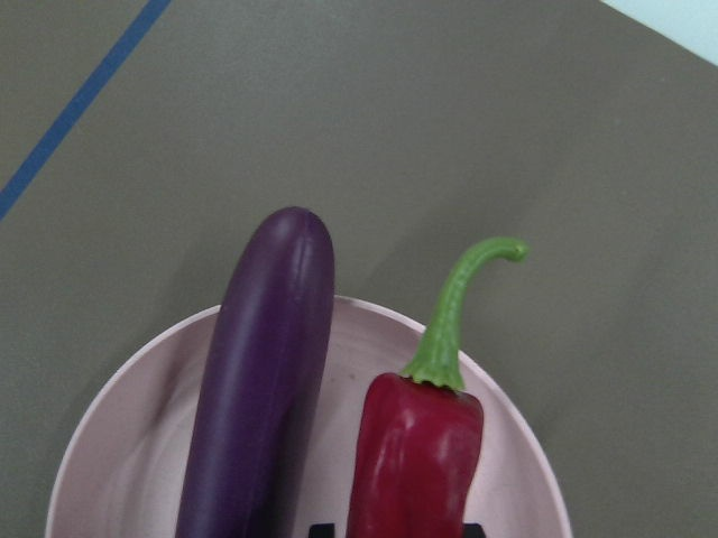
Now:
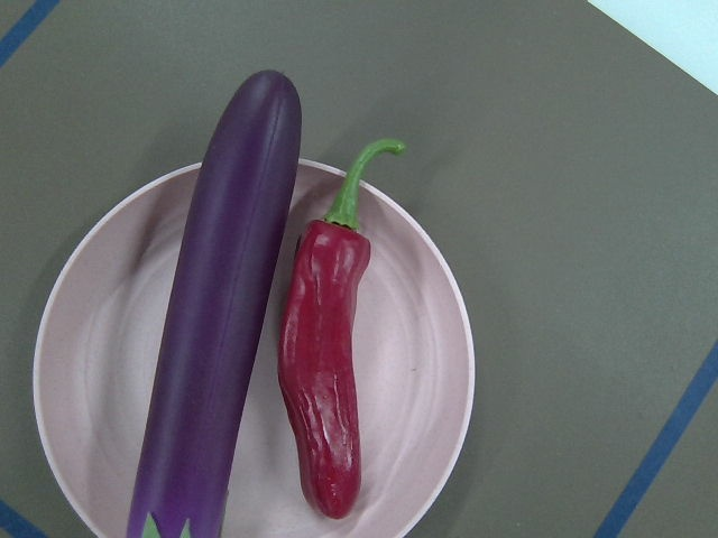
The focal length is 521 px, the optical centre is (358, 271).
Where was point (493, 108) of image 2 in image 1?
[585, 204]
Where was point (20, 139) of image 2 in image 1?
[44, 266]
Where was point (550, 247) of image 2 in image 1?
[671, 385]
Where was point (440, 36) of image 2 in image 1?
[513, 118]
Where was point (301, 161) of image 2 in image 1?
[339, 300]
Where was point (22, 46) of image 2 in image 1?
[47, 163]
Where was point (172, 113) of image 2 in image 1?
[201, 230]
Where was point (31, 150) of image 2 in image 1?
[56, 278]
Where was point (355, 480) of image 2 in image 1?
out of view
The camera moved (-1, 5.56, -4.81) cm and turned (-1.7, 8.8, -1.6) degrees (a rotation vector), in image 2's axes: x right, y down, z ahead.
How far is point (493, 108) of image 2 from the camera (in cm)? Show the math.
In image 1: (585, 204)
Lens distortion: small
With the camera's turn undone = (585, 204) rotated by (1.7, -8.8, 1.6) degrees = (498, 197)
Parallax in y = 197 − 108 = 89 px
Pixels from centre = 197 − 271 = -74 px
Depth = (focal length × move down − pixels from centre × move ahead) / parallax = (521 × 5.56 − (-74) × (-4.81)) / 89 = (2896.76 − 355.94) / 89 = 2540.82 / 89 = 28.5 cm
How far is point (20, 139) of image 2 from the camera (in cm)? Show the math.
In image 1: (44, 266)
Lens distortion: small
With the camera's turn undone = (44, 266) rotated by (1.7, -8.8, 1.6) degrees = (-77, 238)
Parallax in y = 238 − 139 = 99 px
Pixels from centre = 238 − 271 = -33 px
Depth = (focal length × move down − pixels from centre × move ahead) / parallax = (521 × 5.56 − (-33) × (-4.81)) / 99 = (2896.76 − 158.73) / 99 = 2738.03 / 99 = 27.7 cm
